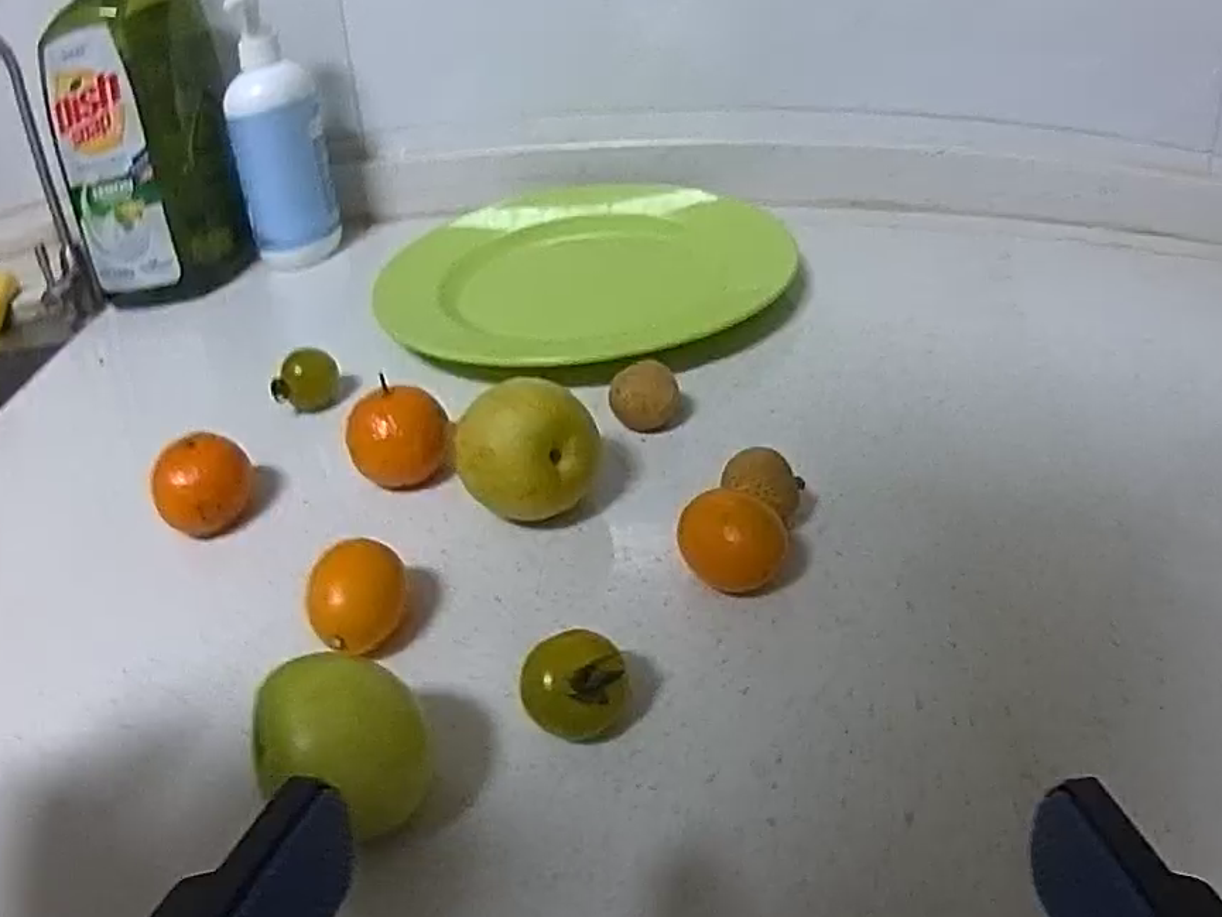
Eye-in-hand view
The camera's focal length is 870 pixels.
Suppose the robot is aiming for the green apple located at (342, 736) but is positioned above the green dish soap bottle located at (144, 136) by mistake. To fix this, should it move right or left?
[A] left
[B] right
-> [B] right
Would a student be correct in claiming the camera is closer to the green dish soap bottle located at (144, 136) than to the yellow-green pear located at (529, 447)?
[A] yes
[B] no
-> [B] no
If the image were mistakenly rotated a full 360 degrees, which side of centre would the green apple located at (342, 736) land on, left or right?
[A] right
[B] left
-> [B] left
If the yellow-green pear located at (529, 447) and the green dish soap bottle located at (144, 136) swapped places, would the yellow-green pear located at (529, 447) end up farther from the camera than it is now?
[A] no
[B] yes
-> [B] yes
Which side should I shove the green dish soap bottle located at (144, 136) from, right or left, so it slides out of the frame across the more distant side edge?
[A] right
[B] left
-> [B] left
